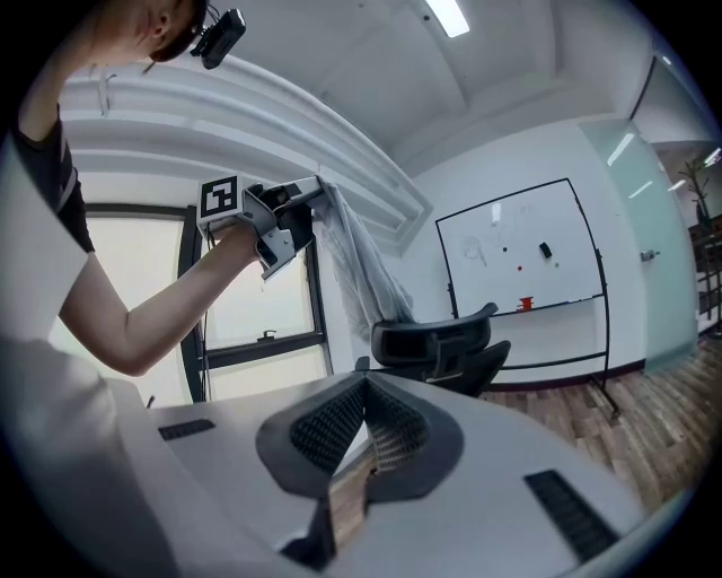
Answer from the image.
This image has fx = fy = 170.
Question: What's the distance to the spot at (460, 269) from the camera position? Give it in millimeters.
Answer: 1273 millimetres.

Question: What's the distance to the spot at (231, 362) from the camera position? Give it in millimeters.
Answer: 780 millimetres.

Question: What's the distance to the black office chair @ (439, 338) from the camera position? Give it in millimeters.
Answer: 320 millimetres.

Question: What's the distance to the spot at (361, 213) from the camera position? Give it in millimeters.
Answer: 1595 millimetres.

